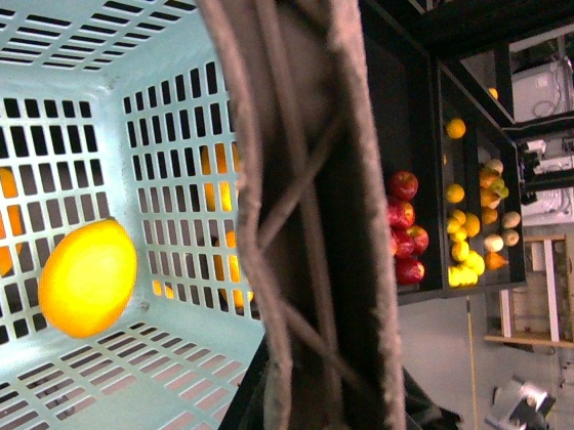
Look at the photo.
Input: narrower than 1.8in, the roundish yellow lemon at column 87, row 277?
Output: No
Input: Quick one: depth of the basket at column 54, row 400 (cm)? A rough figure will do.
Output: It's about 26cm away.
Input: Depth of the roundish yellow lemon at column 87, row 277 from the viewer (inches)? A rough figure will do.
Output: Roughly 11in.
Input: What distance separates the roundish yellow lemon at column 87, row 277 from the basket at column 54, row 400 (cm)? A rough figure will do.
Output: 8cm
